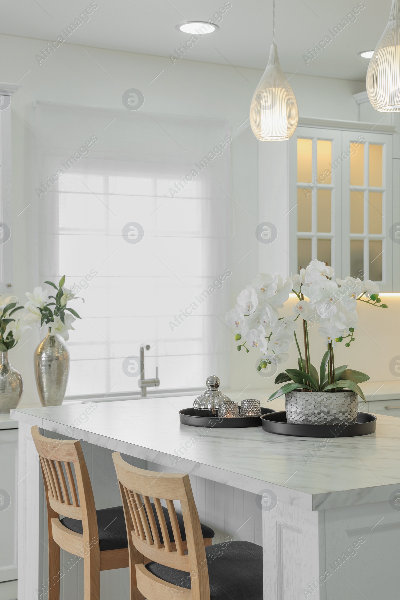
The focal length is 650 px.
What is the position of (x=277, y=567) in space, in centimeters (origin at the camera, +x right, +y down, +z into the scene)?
(16, 54, 132)

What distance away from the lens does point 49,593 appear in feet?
6.96

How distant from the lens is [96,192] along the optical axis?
12.0 feet

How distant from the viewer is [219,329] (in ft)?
12.9

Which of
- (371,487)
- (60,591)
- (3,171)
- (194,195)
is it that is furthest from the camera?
(194,195)

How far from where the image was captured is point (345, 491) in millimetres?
1221

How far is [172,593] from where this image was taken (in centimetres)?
157

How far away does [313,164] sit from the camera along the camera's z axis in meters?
3.86

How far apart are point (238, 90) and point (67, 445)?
2.80m

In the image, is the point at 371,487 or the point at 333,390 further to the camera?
the point at 333,390

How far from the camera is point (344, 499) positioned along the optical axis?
4.00ft

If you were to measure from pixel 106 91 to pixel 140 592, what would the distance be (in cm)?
279

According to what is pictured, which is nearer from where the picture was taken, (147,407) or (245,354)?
(147,407)

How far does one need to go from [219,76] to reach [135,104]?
0.58 meters

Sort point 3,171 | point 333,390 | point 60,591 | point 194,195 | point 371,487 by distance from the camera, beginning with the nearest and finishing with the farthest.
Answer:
point 371,487 → point 333,390 → point 60,591 → point 3,171 → point 194,195

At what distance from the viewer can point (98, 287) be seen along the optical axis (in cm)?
364

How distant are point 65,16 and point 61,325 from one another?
1551 millimetres

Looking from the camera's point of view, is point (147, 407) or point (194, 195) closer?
point (147, 407)

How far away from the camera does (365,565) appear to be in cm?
125

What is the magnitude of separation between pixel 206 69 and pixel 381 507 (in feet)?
10.6

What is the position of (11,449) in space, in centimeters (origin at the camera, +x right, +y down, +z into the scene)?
(-84, 66, 289)

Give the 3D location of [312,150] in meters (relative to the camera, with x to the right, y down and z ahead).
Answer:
(0.67, -0.89, 3.86)

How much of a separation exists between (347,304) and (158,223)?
2173 mm
